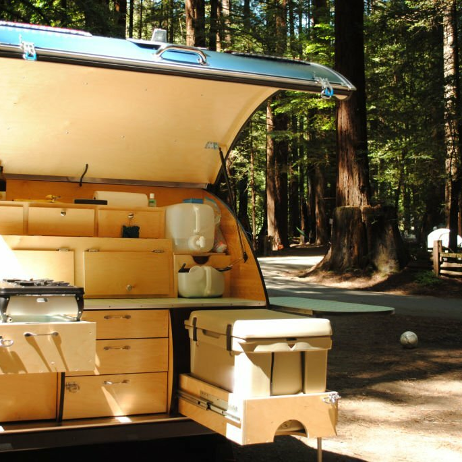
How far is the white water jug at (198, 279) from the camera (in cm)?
516.8
